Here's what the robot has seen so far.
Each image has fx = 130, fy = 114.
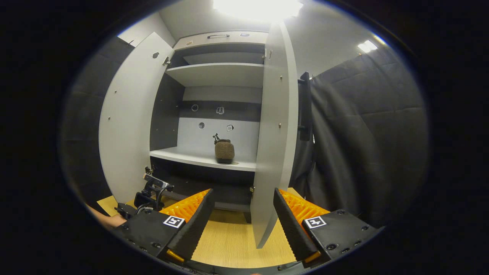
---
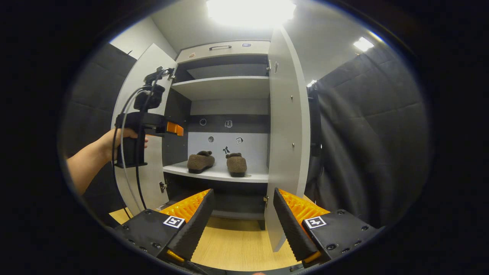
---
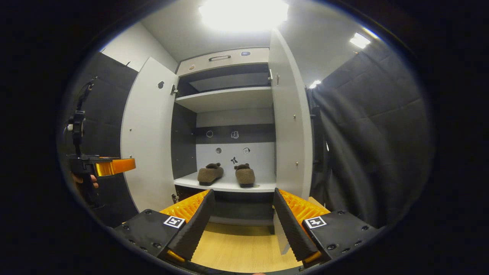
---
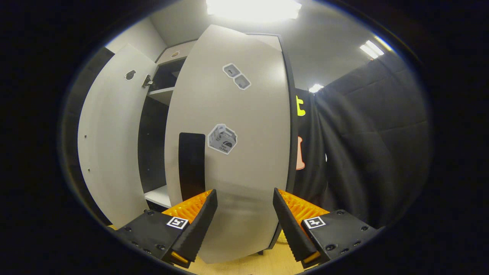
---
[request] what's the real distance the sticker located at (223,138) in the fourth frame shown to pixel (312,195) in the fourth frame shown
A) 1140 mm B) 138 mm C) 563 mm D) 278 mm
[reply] A
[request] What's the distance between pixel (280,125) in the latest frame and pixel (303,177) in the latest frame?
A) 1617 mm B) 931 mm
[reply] B
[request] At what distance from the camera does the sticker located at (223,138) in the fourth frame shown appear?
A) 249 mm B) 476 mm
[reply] A
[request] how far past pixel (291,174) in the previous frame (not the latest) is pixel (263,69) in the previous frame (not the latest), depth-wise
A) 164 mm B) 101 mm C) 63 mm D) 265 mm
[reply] D
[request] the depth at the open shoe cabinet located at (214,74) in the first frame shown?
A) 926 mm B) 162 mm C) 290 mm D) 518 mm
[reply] D
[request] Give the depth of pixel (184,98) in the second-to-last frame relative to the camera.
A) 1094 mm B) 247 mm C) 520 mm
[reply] C
